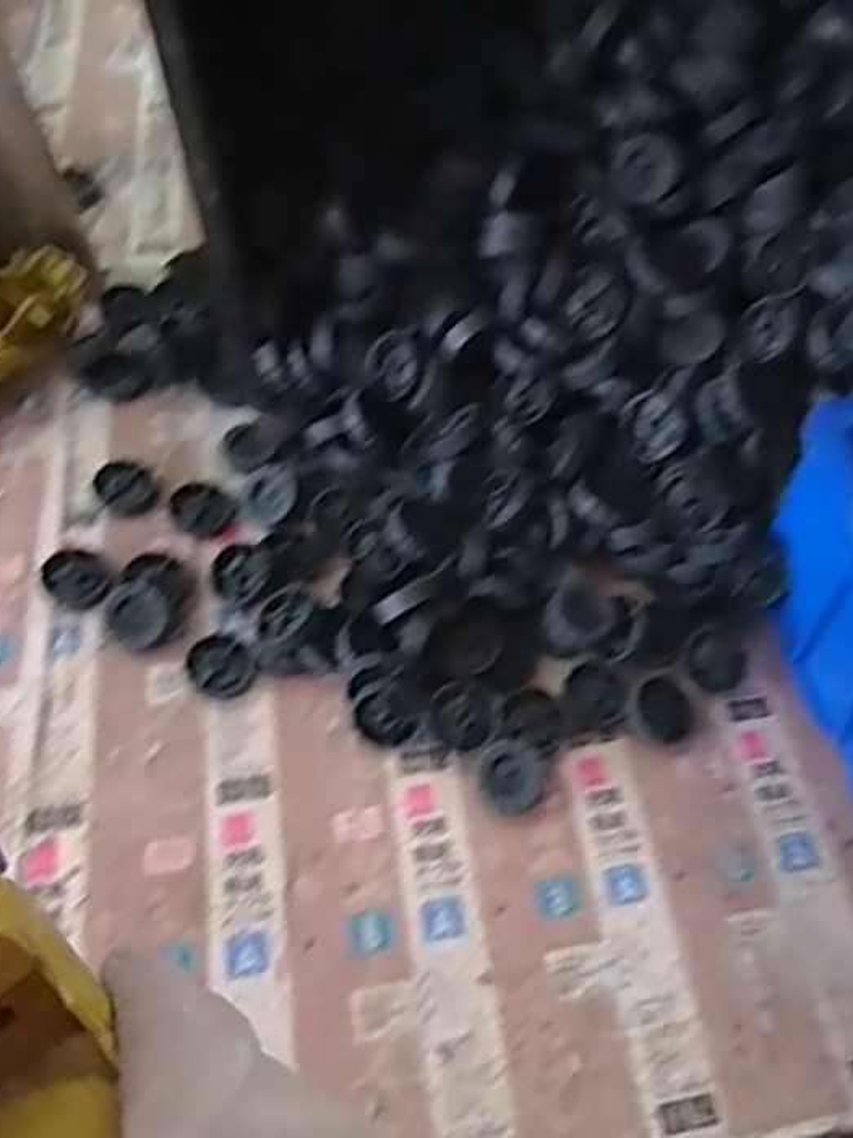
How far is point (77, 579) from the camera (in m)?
0.538
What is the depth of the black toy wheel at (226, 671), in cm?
52.2
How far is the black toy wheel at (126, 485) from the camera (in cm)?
57.9
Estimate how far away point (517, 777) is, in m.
0.489
